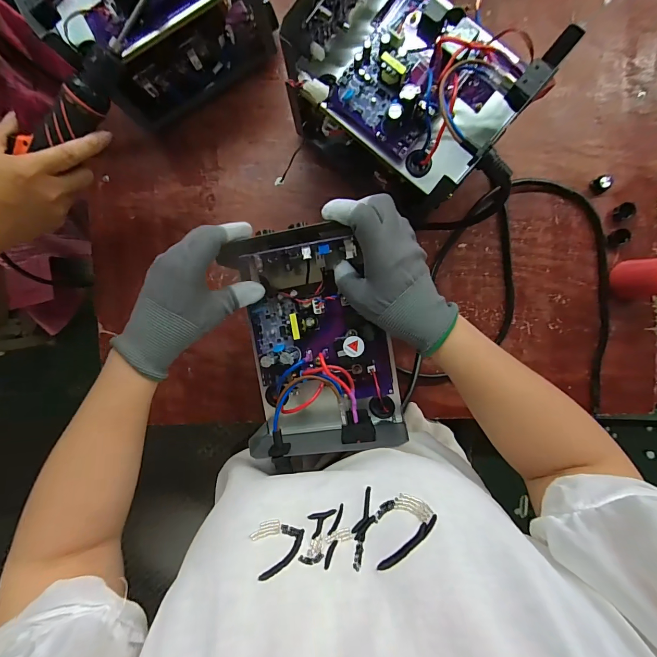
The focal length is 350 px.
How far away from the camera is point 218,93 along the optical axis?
488 millimetres

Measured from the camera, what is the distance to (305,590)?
19.8 cm

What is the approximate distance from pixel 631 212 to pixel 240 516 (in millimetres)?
577

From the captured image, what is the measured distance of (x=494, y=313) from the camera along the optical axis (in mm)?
502

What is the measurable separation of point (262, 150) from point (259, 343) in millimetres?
297

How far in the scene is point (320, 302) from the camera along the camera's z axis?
1.143 feet

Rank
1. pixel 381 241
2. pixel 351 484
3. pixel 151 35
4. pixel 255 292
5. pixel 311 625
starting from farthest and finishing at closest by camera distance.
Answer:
pixel 151 35 → pixel 255 292 → pixel 381 241 → pixel 351 484 → pixel 311 625

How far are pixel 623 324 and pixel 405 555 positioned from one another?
47.1cm

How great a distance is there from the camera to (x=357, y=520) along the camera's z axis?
229 millimetres

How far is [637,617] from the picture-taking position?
7.02 inches

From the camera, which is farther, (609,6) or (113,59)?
(609,6)

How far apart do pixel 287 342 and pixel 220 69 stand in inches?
15.38

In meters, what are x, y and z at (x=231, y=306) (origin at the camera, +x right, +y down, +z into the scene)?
(-0.092, -0.020, 0.324)

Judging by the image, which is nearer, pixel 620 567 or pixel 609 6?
pixel 620 567

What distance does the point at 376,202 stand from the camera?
1.014ft

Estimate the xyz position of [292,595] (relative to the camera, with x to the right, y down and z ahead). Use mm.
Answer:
(-21, 153, 195)

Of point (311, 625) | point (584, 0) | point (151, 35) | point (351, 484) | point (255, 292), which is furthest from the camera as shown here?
point (584, 0)

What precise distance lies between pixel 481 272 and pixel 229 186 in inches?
14.86

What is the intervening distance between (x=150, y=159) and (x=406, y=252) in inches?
17.19

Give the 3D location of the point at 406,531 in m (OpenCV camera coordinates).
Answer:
(0.048, 0.126, 0.216)

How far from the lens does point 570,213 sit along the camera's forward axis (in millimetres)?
486

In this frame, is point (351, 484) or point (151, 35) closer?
point (351, 484)

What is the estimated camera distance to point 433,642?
168 millimetres
